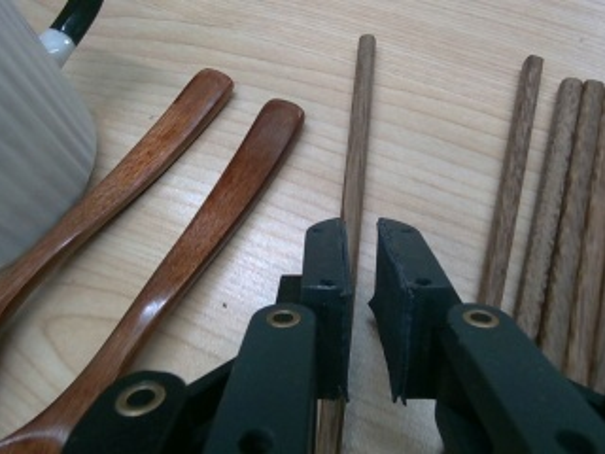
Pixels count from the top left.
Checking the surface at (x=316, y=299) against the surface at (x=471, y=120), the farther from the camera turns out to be the surface at (x=471, y=120).
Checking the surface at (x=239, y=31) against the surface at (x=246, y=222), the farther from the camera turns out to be the surface at (x=239, y=31).
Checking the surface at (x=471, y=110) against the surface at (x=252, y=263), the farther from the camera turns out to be the surface at (x=471, y=110).
